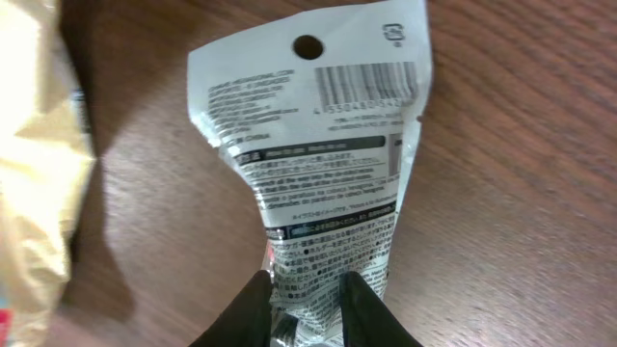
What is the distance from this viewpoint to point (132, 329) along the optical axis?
0.17 meters

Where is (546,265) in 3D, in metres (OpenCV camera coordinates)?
(0.084, 0.033, 0.109)

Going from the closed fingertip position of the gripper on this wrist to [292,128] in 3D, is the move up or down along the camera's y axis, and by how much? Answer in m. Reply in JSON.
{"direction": "up", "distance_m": 0.047}

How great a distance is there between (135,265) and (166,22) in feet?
0.38

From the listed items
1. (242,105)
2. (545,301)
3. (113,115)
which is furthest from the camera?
(113,115)

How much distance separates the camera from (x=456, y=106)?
105 millimetres

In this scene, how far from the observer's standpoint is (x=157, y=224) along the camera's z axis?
0.481 ft

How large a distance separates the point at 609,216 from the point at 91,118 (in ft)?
0.68

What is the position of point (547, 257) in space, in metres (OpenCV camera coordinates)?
(0.084, 0.030, 0.108)

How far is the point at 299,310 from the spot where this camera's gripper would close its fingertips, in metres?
0.008

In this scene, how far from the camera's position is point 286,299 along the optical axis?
0.288 ft

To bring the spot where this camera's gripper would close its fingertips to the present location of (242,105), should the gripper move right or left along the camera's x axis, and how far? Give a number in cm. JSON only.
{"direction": "left", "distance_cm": 1.8}

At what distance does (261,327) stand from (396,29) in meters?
0.10

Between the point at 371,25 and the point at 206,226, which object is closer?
the point at 371,25

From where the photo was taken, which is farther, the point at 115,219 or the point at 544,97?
the point at 115,219

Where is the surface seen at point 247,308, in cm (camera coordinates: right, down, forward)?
(-1.3, 3.0, 6.9)

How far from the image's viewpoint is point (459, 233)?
114mm

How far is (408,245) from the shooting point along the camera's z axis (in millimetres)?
120

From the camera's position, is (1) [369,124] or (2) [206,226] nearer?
(1) [369,124]

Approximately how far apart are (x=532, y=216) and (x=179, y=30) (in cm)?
14.8

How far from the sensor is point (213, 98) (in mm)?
92

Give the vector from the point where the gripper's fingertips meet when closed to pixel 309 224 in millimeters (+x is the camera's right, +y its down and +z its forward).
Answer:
(1, -21, -9)

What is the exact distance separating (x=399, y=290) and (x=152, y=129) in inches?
4.88

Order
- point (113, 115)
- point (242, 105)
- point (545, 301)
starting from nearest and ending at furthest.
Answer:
point (242, 105)
point (545, 301)
point (113, 115)

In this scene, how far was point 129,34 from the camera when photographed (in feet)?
0.42

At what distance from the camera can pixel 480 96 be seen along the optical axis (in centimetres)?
10.3

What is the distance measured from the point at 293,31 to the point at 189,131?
0.06 m
